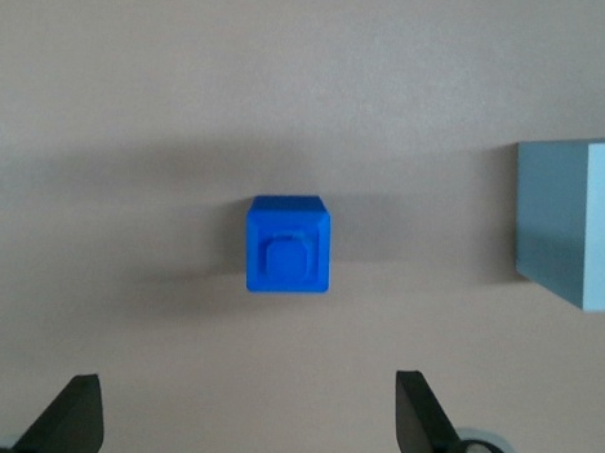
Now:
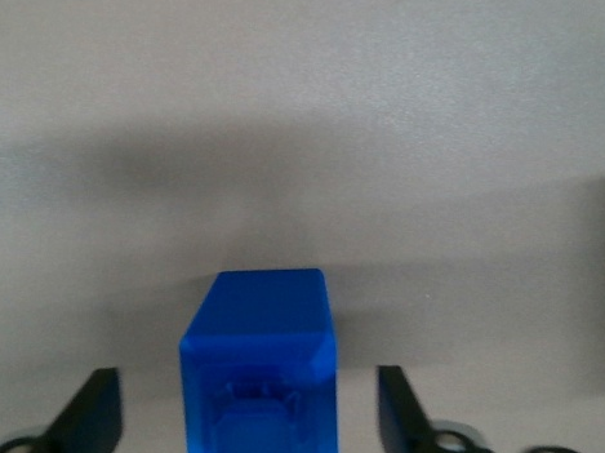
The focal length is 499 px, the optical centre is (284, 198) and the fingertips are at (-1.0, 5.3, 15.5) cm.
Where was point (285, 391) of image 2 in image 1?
[303, 238]
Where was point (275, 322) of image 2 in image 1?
[297, 208]
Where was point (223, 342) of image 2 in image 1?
[271, 213]
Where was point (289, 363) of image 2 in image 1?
[306, 224]
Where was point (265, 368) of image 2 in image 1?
[293, 226]
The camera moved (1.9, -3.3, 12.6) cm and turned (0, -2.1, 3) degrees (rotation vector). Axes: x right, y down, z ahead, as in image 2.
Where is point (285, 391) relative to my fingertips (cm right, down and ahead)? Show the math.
Match in image 1: (303, 238)
Lens distortion: small
Without the rotation = (303, 238) rotated by (0, 2.1, -3) degrees = (323, 237)
Shift in y = 237 - 391 = -154 px
Pixels from centre = 237 - 198 = 39 px
Depth = (focal length · move down - pixels from centre · move ahead) / shift = (499 · (-3.3) - 39 · 12.6) / (-154) = (-1646.7 - 491.4) / (-154) = -2138.1 / (-154) = 13.9 cm
Right of the camera = (x - centre x) · depth / focal length = (285 - 284) · 13.9 / 499 = 0.0 cm
Down from the camera = (y - centre y) · depth / focal length = (391 - 198) · 13.9 / 499 = 5.4 cm
Offset = (right, down, depth) - fingertips = (0.0, 5.4, 13.9) - (-1.0, 5.3, 15.5) = (1.0, 0.1, -1.6) cm
Would closing now pinch that exact spot? yes
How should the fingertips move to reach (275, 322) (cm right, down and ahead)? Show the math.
Match in image 1: (297, 208)
Lens distortion: small
Without the rotation = (297, 208) rotated by (0, 2.1, -3) degrees = (316, 207)
Shift in y = 207 - 322 = -115 px
Pixels from centre = 207 - 198 = 9 px
Depth = (focal length · move down - pixels from centre · move ahead) / shift = (499 · (-3.3) - 9 · 12.6) / (-115) = (-1646.7 - 113.4) / (-115) = -1760.1 / (-115) = 15.3 cm
Right of the camera = (x - centre x) · depth / focal length = (275 - 284) · 15.3 / 499 = -0.3 cm
Down from the camera = (y - centre y) · depth / focal length = (322 - 198) · 15.3 / 499 = 3.8 cm
Offset = (right, down, depth) - fingertips = (-0.3, 3.8, 15.3) - (-1.0, 5.3, 15.5) = (0.7, -1.5, -0.2) cm
Would closing now pinch that exact spot? maybe
